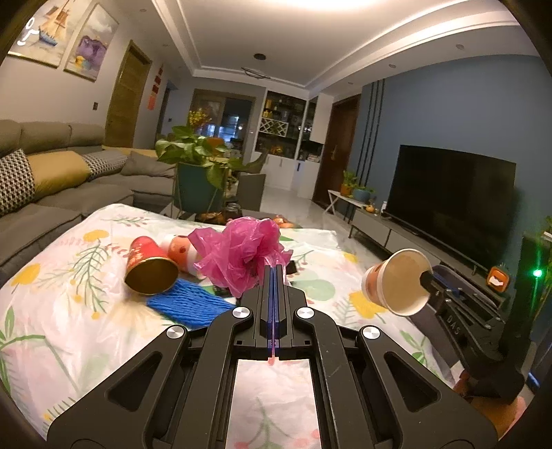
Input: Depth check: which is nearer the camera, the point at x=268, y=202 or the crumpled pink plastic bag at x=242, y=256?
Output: The crumpled pink plastic bag at x=242, y=256.
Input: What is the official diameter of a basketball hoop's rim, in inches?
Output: 18 inches
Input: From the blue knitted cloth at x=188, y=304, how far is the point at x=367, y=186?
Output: 297 centimetres.
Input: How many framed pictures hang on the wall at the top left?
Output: Two
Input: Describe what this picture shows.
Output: A robot gripper holds a white cup over a flower-patterned tablecloth with a crumpled pink item, a blue cloth and other objects on it, in a living room with a grey sofa, a potted plant and a television.
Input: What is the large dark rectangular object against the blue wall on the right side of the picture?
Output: A television
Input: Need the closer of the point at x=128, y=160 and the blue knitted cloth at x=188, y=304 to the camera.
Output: The blue knitted cloth at x=188, y=304.
